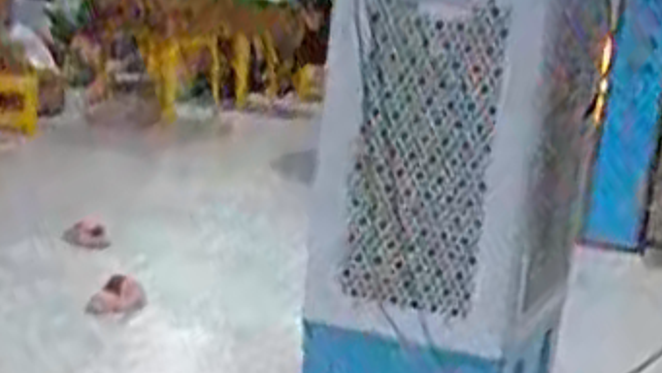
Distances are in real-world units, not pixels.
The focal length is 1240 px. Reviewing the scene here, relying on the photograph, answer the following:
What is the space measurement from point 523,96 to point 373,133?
0.715ft

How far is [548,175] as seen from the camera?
5.877 ft

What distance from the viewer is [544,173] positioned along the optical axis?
1.77m

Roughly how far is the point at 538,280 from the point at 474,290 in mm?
203

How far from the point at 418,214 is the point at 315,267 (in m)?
0.20

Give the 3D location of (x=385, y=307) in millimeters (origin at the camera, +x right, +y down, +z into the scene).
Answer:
(79, 177, 1804)

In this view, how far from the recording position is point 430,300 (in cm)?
178.6

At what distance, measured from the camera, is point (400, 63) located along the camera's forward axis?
171.6cm

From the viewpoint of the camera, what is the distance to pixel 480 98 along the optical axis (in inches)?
66.22

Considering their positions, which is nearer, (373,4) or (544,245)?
(373,4)

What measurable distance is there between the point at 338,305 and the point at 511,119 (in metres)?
0.38

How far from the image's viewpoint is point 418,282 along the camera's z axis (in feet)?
5.84

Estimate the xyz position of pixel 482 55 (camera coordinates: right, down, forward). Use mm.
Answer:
(202, -174, 1665)

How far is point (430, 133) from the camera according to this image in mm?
1722

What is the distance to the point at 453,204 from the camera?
1.74 m

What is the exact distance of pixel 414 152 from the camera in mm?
1738

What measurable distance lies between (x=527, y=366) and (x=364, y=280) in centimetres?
30.1

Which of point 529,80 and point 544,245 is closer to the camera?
point 529,80

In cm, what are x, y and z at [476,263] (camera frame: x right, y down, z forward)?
(20.7, 10.9, 175.9)

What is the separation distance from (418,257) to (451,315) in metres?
0.11
